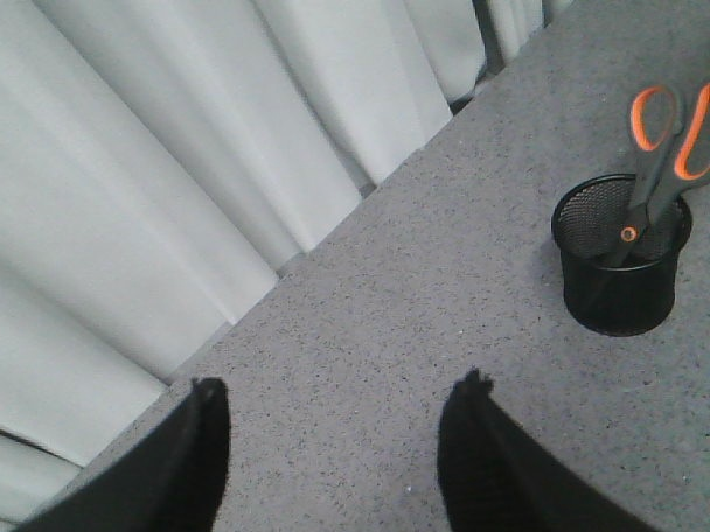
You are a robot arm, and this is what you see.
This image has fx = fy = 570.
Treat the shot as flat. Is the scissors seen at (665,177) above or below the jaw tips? above
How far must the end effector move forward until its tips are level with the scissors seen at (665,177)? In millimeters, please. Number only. 291
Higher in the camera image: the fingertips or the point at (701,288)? the point at (701,288)
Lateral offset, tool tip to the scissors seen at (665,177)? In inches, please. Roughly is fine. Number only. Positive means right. +9
